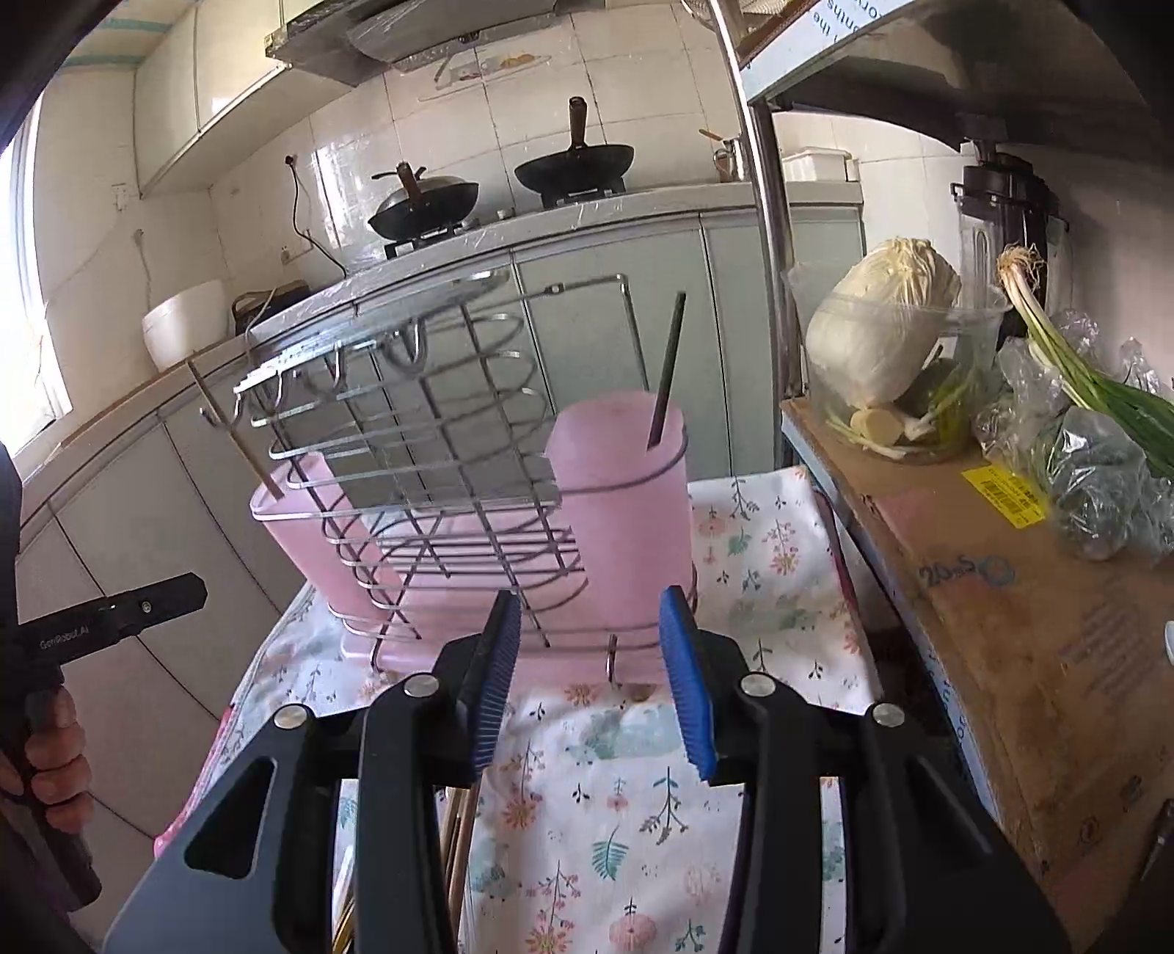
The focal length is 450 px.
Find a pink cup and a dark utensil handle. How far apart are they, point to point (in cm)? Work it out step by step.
Pink cup: pixel (625, 494), depth ≈ 17.7 cm
Dark utensil handle: pixel (577, 100), depth ≈ 61.1 cm
Difference across the image ≈ 71.8 cm
Depth difference = 61.1 - 17.7 = 43.4 cm
Straight-line distance = √(difference across the image² + depth difference²) = √(71.8² + 43.4²) = 83.9 cm
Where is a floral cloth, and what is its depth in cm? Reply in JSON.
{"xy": [601, 839], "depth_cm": 18.5}
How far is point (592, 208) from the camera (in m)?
0.77
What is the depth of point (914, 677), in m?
0.24
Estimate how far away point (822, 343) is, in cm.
34.6
